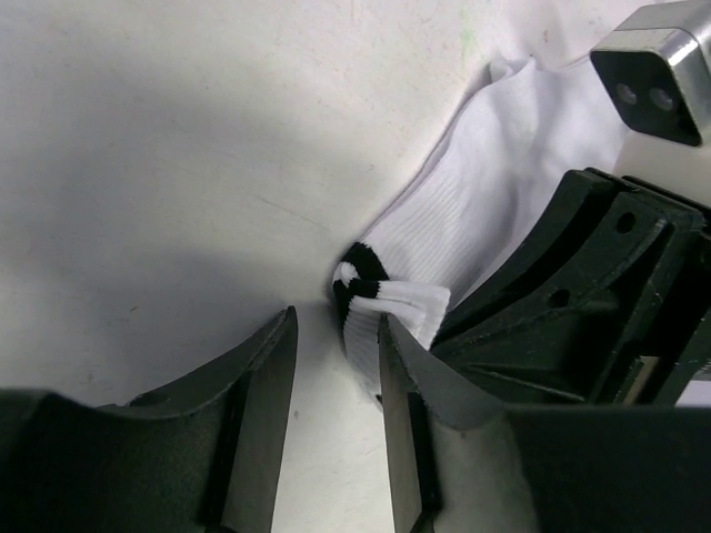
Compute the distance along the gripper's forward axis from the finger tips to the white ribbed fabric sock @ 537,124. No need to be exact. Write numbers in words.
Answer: Five inches.
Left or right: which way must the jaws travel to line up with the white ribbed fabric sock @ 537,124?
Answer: Right.
